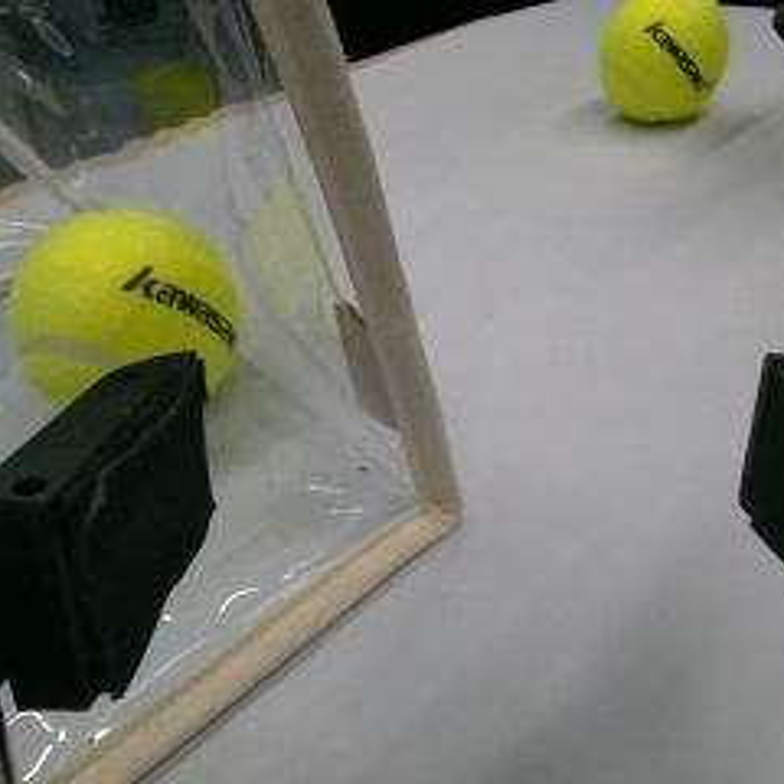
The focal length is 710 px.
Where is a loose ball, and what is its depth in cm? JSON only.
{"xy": [664, 53], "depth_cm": 34.9}
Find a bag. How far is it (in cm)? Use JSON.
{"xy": [367, 276], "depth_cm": 14.6}
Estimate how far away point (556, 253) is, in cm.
29.3
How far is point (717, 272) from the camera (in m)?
0.269
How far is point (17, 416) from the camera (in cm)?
24.4
